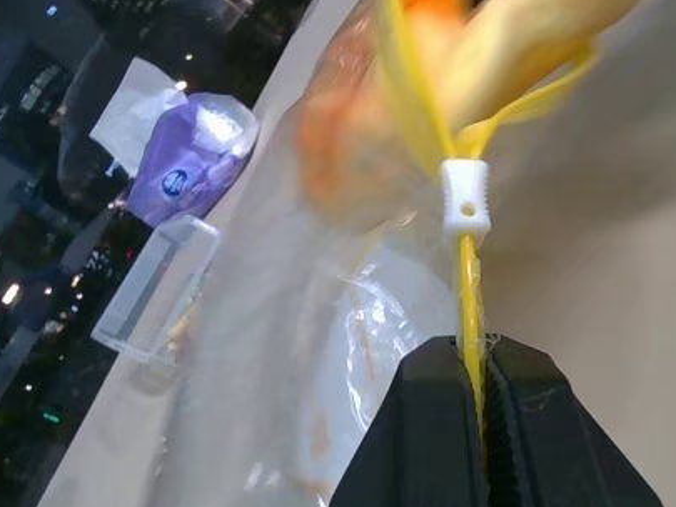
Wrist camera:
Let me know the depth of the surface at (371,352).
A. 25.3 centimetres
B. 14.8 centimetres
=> B
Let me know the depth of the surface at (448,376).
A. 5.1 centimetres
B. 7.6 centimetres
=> B
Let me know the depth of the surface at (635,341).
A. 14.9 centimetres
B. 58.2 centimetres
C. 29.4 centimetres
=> A
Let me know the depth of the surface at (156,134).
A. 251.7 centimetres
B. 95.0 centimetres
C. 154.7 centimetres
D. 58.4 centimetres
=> D
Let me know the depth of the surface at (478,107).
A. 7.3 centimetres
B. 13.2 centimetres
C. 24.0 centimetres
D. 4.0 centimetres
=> B
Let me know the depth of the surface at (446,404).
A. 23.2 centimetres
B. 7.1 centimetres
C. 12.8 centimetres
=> B
